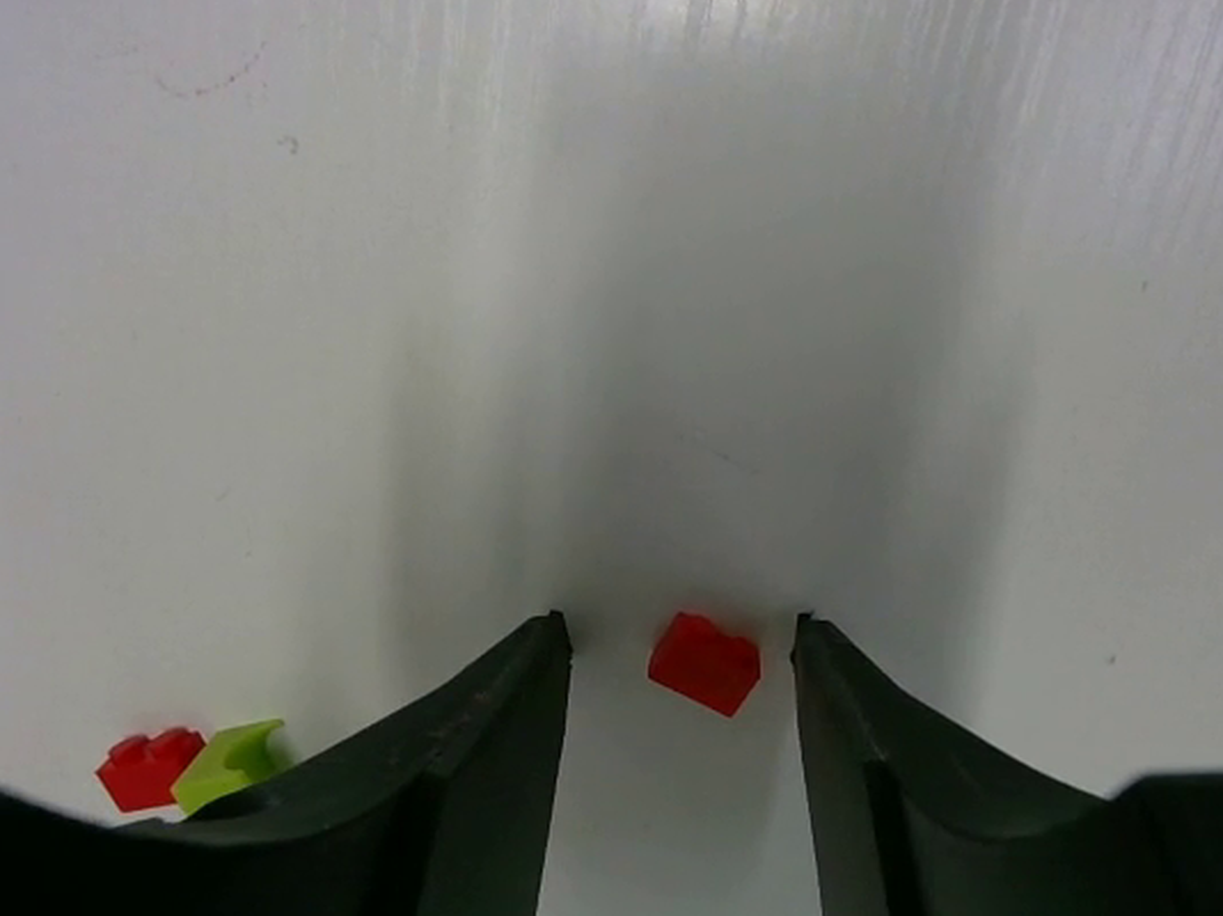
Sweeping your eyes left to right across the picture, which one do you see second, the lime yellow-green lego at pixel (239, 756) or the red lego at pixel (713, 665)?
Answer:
the red lego
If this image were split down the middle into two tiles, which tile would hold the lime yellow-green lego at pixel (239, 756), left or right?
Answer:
left
